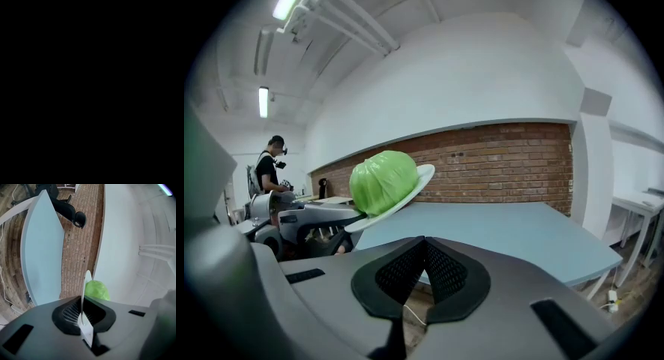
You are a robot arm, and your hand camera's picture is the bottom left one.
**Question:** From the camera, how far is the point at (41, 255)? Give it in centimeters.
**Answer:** The depth is 24.9 cm.

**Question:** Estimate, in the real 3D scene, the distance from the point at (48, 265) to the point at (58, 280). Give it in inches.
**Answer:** Roughly 19.1 in in a straight line.

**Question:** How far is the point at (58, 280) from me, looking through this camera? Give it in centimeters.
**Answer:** 80.7 cm, roughly.

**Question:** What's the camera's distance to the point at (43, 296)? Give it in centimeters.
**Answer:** Approximately 29.7 cm.

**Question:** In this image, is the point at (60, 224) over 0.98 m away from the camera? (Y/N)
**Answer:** N

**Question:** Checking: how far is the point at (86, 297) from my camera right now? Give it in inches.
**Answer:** Maybe 3.8 in.

